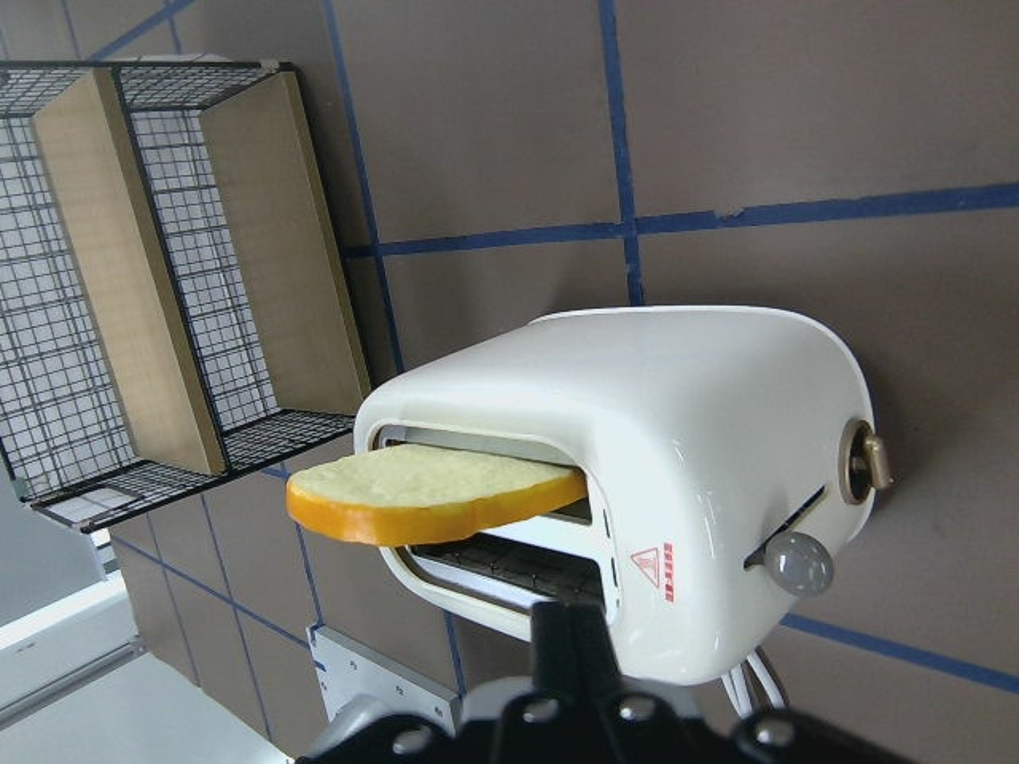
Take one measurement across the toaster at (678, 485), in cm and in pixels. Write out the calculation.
Physical size ≈ 25.3 cm
Opposite edges: (386, 558), (877, 436)
Size in pixels = √((877 - 386)² + (558 - 436)²) = 506 px
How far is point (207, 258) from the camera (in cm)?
70.8
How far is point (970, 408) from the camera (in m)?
0.339
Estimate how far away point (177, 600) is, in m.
1.231
